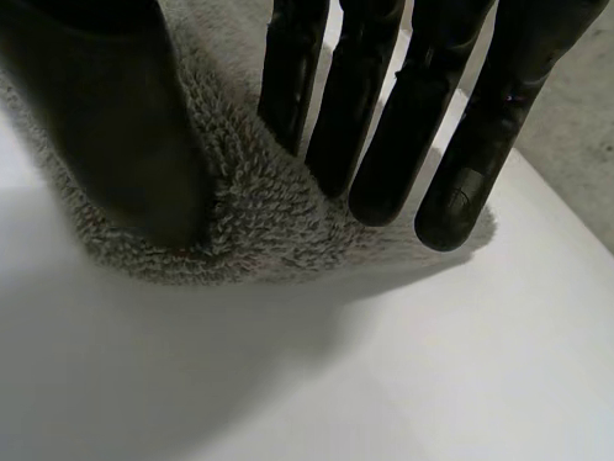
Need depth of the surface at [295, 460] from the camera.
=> It's 7.7 in away.
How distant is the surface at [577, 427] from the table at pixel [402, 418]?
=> Close to 6.0 in.
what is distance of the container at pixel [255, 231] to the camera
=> This photo doesn't show any container.
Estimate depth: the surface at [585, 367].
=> Maybe 14.3 in.
